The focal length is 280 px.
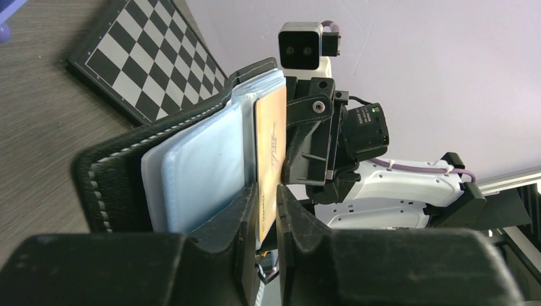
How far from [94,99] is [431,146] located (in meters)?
0.775

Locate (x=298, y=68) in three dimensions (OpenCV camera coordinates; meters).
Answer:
(0.029, -0.090, 0.290)

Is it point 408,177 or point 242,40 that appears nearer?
point 408,177

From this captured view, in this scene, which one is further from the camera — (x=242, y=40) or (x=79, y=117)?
(x=242, y=40)

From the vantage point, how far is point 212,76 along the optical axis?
59.6 centimetres

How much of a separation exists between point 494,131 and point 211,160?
0.852 meters

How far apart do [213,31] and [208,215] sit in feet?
2.188

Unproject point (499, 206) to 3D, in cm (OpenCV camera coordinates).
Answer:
(73.0, 16.9, 86.6)

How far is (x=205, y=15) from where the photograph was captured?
0.664 metres

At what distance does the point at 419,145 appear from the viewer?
29.47 inches

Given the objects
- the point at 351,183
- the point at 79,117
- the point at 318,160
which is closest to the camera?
the point at 318,160

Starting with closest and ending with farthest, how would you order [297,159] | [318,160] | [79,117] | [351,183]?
[297,159] → [318,160] → [79,117] → [351,183]

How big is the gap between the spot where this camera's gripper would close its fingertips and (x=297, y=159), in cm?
7.9

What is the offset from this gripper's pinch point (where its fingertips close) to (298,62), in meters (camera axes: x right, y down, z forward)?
(0.032, -0.113, 0.137)

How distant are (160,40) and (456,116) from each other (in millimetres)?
712

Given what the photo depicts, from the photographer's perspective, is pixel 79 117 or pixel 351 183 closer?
pixel 79 117

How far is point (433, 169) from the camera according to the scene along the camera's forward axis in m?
0.420

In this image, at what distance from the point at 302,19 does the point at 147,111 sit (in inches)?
17.46

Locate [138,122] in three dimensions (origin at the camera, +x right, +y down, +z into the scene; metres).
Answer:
(-0.172, -0.041, 0.359)

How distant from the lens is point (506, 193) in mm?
863

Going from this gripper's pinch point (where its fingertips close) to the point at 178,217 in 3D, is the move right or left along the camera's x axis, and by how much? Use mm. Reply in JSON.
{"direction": "left", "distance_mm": 27}

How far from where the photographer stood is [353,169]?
0.379 metres

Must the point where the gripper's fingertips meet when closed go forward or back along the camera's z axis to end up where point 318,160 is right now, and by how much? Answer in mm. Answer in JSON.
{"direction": "forward", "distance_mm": 107}

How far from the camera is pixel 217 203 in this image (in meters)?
0.114

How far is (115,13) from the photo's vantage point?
37.4cm

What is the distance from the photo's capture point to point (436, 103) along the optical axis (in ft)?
2.275

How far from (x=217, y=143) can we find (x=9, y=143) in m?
0.236
